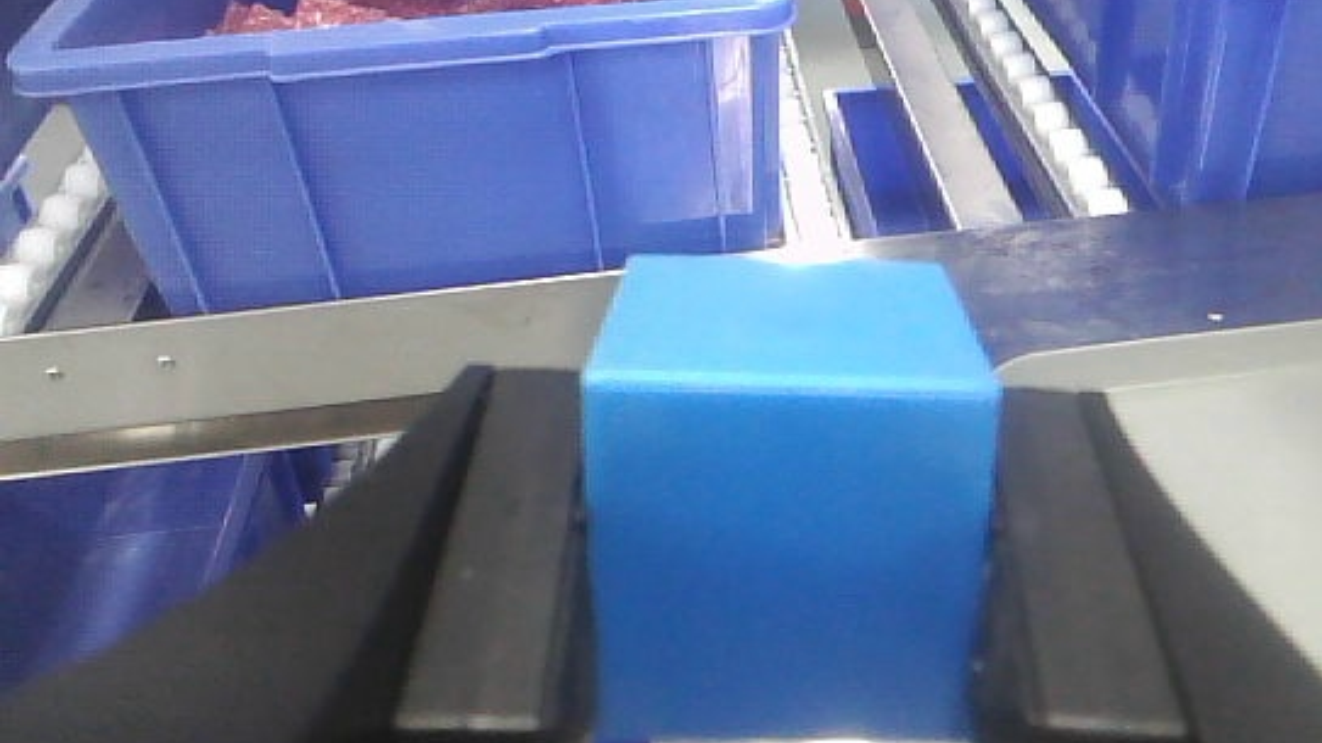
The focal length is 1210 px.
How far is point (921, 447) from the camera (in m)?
0.10
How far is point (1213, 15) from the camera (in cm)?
58.5
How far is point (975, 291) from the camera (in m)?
0.55
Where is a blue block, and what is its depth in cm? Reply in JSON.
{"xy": [792, 417], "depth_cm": 9.8}
